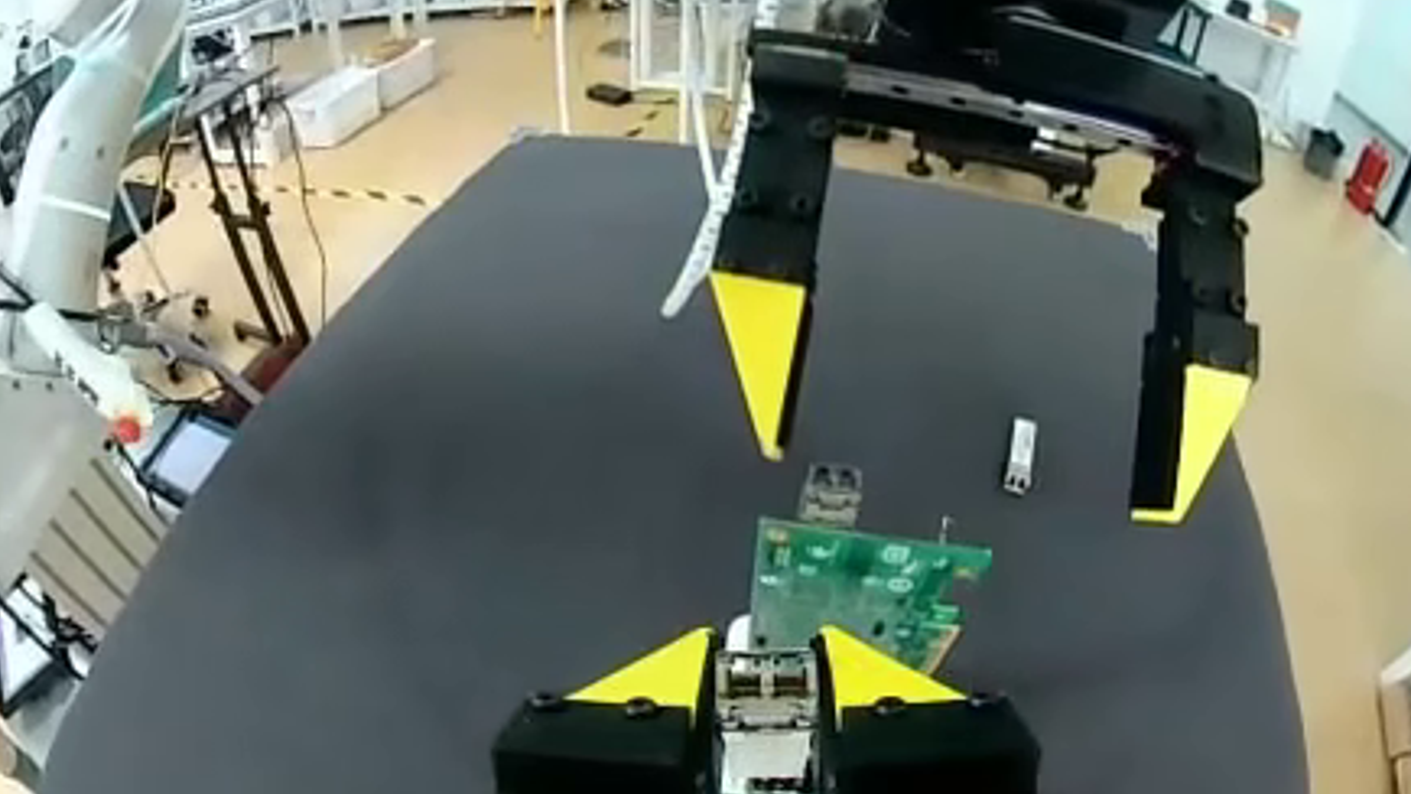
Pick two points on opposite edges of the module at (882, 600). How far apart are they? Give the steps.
True size ≈ 6.4 cm
Endpoints: (755, 583), (958, 610)
Size in the image = √((958 − 755)² + (610 − 583)²) = 205 px
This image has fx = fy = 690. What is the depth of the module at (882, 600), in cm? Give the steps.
Distance from the camera = focal length × true size ÷ size in the image = 690 × 6.4 ÷ 205 = 21.5 cm
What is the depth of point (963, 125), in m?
0.16
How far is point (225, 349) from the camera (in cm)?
145.5
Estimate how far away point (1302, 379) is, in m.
1.76
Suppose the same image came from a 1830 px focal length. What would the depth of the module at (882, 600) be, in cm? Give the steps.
Distance from the camera = focal length × true size ÷ size in the image = 1830 × 6.4 ÷ 205 = 57.1 cm
